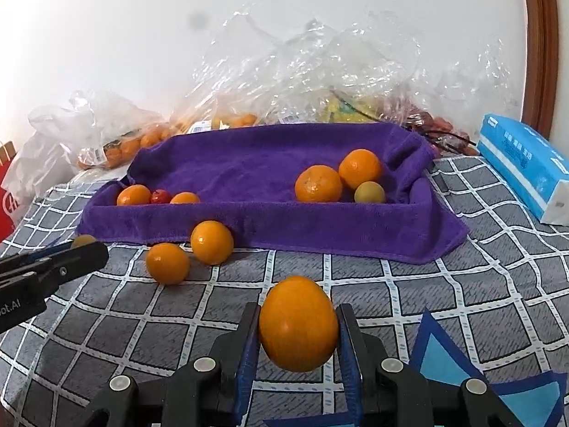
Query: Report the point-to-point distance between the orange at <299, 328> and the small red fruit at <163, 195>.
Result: 244 mm.
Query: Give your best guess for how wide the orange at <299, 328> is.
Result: 31 mm.
